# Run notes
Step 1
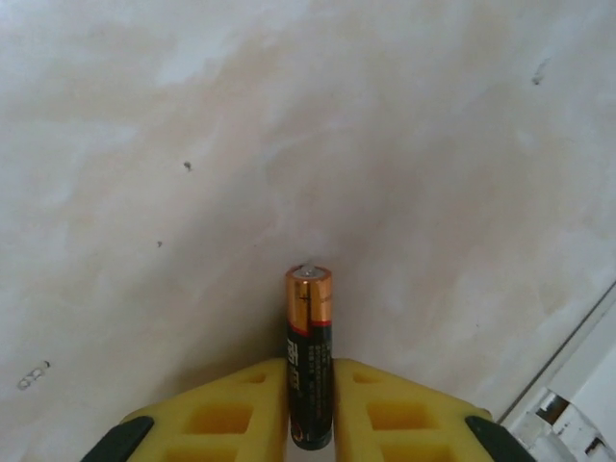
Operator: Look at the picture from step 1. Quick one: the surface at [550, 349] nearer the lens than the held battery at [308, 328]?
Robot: No
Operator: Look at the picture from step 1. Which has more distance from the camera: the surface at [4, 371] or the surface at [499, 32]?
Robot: surface at [499, 32]
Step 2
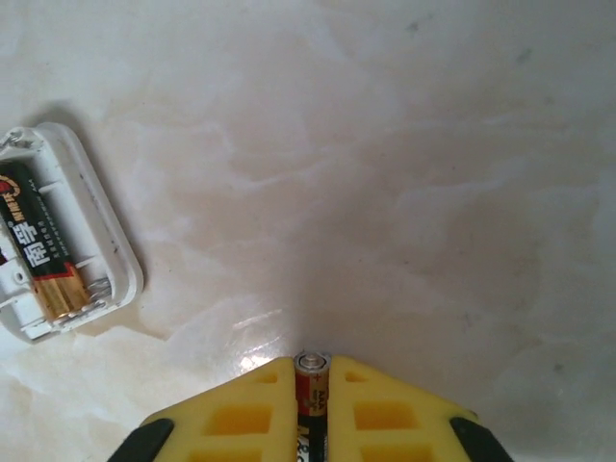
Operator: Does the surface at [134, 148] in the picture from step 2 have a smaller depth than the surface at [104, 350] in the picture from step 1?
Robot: No
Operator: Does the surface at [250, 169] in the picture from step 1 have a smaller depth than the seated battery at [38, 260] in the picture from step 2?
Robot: Yes
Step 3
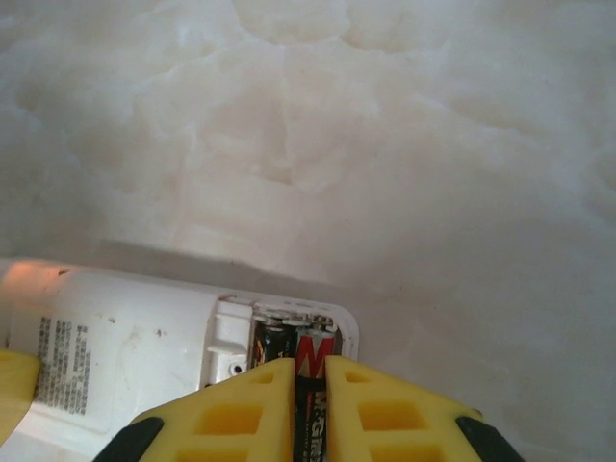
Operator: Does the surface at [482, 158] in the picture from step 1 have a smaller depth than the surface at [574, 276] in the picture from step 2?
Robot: No
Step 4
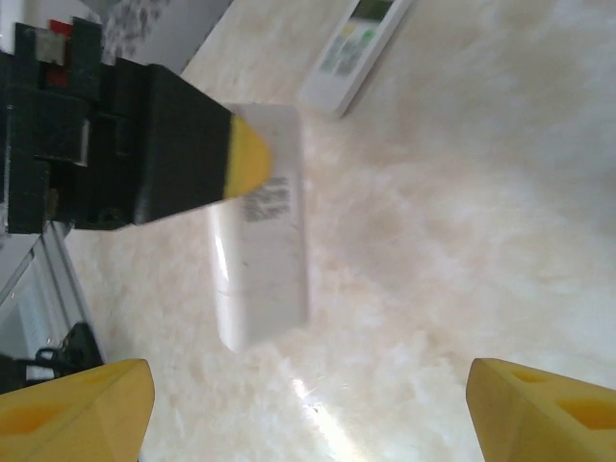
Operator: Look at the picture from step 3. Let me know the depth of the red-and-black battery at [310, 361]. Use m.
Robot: 0.09
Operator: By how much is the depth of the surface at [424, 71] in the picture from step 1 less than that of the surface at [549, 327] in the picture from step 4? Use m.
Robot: 0.14
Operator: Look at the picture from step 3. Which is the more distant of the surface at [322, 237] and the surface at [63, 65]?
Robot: surface at [63, 65]
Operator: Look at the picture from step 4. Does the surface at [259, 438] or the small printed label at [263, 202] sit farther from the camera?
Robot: surface at [259, 438]
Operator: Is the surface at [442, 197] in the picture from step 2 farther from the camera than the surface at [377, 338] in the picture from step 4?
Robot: No
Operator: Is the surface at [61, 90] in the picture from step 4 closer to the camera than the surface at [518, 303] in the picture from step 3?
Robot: No
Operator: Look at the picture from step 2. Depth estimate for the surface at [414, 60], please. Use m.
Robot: 0.08
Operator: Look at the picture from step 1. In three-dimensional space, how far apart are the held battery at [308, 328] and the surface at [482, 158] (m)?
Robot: 0.06
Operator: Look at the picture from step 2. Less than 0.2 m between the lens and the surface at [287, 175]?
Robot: Yes
